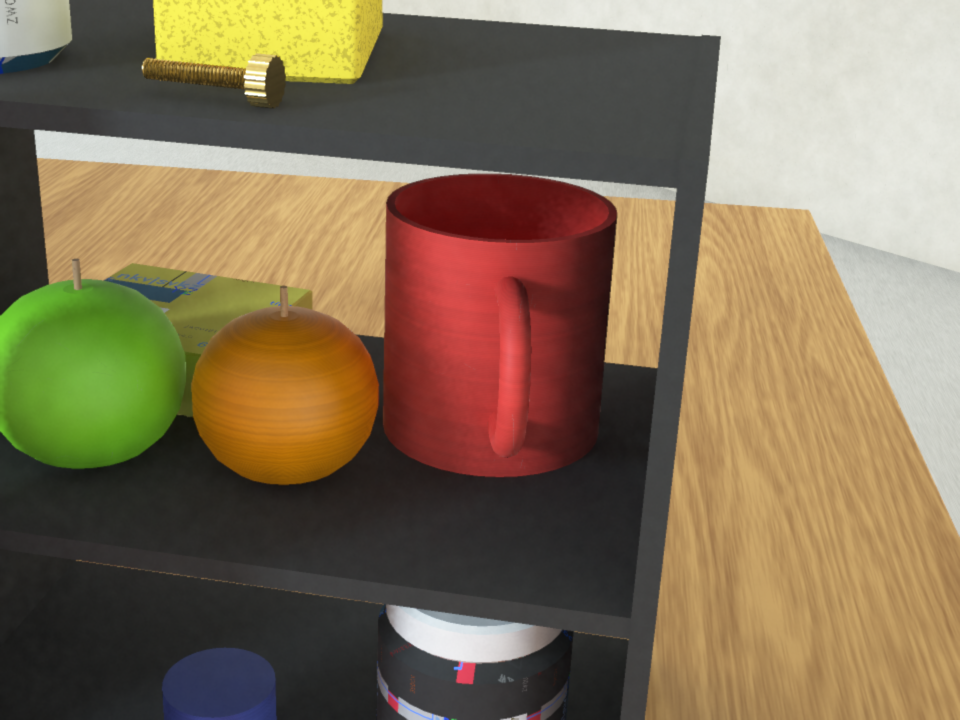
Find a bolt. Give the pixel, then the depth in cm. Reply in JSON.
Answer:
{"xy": [252, 78], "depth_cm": 35.3}

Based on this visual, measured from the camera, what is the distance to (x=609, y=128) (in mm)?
357

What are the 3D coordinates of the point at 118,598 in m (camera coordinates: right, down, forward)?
(-0.171, 0.113, 0.621)

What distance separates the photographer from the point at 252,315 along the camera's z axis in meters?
0.438

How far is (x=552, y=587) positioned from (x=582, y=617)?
0.015 meters

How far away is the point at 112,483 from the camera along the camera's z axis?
44.5 centimetres

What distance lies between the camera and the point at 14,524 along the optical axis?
419 millimetres

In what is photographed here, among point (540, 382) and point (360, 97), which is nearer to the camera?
point (360, 97)

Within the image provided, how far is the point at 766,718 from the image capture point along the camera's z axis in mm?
572

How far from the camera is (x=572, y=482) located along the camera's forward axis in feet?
1.506

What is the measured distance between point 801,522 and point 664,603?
0.120 meters

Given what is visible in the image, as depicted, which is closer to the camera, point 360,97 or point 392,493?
point 360,97

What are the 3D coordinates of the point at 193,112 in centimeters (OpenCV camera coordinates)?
(-7.7, -6.7, 35.4)

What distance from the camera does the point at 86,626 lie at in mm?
600

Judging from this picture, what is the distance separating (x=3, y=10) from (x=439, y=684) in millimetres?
252

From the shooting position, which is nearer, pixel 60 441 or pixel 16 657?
pixel 60 441

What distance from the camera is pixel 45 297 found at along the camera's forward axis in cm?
43.3

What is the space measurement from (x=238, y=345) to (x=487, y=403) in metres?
0.086
